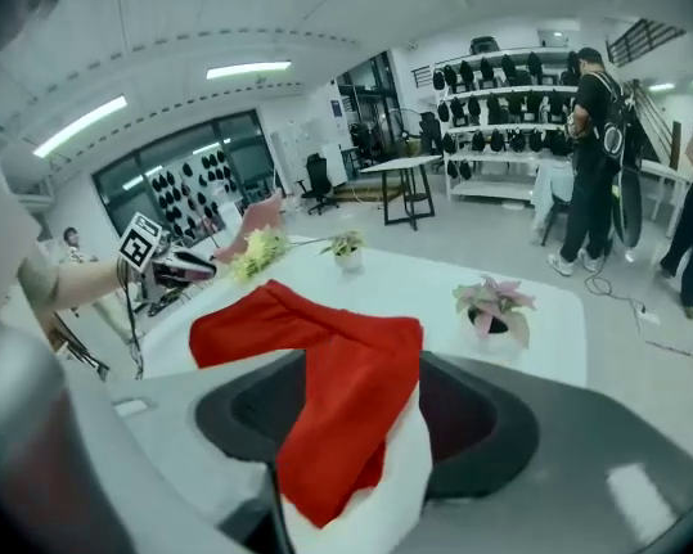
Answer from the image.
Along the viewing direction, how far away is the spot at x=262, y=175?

12.2ft

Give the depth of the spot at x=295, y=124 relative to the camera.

10.9ft

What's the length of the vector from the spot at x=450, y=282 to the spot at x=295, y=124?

15.0ft

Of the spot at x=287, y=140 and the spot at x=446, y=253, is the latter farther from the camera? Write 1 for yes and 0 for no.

0

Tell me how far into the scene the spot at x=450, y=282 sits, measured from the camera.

1.0ft

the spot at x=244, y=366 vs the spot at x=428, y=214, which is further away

The spot at x=428, y=214

